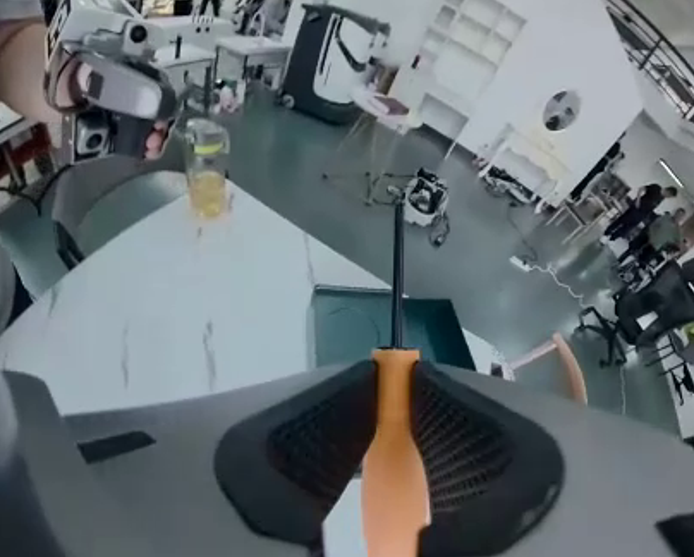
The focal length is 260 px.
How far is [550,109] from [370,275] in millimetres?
3379

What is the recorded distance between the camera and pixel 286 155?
185.2 cm

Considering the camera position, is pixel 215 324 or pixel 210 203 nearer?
pixel 215 324

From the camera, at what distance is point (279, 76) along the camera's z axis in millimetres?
2456

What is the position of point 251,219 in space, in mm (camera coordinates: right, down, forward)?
(-189, -111, 498)

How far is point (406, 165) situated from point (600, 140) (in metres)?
2.608

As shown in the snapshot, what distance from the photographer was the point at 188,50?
1.519 meters

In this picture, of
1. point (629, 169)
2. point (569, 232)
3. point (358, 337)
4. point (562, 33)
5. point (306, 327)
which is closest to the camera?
point (358, 337)

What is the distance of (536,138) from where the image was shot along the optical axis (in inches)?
91.45

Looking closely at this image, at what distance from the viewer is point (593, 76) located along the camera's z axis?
1.518m

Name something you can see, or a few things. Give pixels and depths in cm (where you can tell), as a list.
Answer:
- box [359, 322]: 36.0 cm
- screwdriver [390, 454]

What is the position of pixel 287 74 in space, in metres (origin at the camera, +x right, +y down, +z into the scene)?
(-0.641, -1.871, 2.014)

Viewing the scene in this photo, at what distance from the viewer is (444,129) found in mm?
2873

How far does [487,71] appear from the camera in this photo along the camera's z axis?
208.6 centimetres

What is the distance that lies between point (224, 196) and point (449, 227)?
6.003 ft

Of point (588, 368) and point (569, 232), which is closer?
point (588, 368)

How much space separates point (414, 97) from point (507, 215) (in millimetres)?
1691

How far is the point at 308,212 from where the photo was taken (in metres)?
1.613
